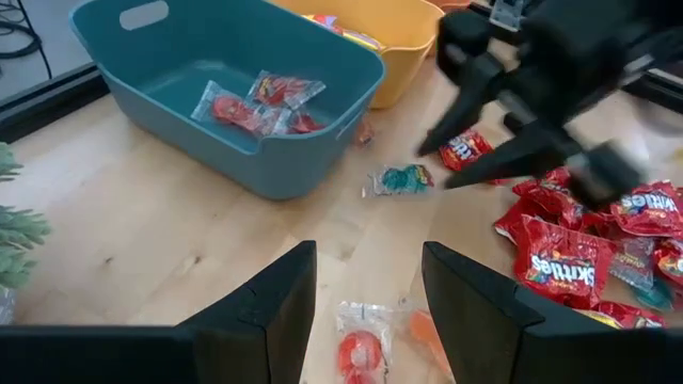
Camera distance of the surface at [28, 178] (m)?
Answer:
0.232 m
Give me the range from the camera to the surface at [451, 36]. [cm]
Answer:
26.7 cm
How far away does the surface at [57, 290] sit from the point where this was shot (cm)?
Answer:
19.2 cm
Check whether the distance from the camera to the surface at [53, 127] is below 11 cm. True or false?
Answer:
False
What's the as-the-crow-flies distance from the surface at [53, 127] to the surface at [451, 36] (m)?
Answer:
0.317 m
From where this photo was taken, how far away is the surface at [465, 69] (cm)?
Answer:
25.7 cm
